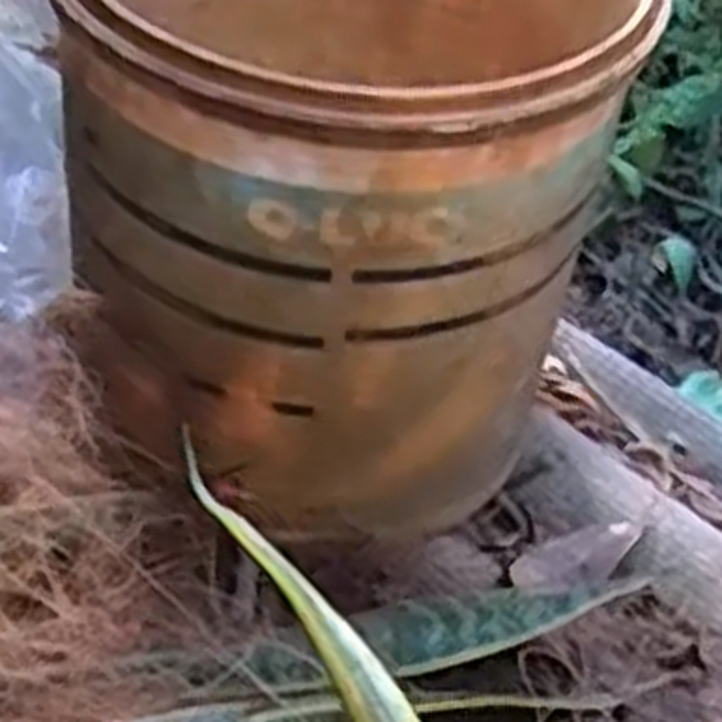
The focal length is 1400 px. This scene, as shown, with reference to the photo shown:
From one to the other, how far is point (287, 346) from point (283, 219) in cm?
5.1

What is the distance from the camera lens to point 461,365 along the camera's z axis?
449mm

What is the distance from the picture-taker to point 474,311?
0.425 metres

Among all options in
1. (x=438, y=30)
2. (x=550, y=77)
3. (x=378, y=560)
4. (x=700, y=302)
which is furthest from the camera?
(x=700, y=302)

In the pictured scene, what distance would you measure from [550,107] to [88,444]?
0.182 meters

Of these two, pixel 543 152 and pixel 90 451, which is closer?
pixel 543 152

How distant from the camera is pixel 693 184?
2.045m

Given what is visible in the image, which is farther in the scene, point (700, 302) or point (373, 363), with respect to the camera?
point (700, 302)

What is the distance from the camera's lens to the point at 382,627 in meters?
0.445

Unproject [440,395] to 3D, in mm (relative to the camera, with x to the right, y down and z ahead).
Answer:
(26, 11, 452)

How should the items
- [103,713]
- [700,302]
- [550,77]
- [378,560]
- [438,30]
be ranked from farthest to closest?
[700,302] → [438,30] → [378,560] → [103,713] → [550,77]

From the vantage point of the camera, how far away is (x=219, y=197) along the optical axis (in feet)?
1.263

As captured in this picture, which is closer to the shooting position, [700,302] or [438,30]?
[438,30]

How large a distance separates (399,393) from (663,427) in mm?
169

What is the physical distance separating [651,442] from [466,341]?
0.153m

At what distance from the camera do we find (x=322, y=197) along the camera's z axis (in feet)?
1.252

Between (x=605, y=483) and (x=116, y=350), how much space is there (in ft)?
0.642

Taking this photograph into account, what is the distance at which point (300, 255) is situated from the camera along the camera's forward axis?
39.6cm

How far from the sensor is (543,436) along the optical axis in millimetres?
538

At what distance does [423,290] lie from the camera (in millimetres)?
410

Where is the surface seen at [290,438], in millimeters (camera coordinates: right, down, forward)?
(-23, 25, 451)

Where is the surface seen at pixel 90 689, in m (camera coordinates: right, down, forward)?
(-0.085, 0.103, 0.430)

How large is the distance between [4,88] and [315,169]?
8.22 inches
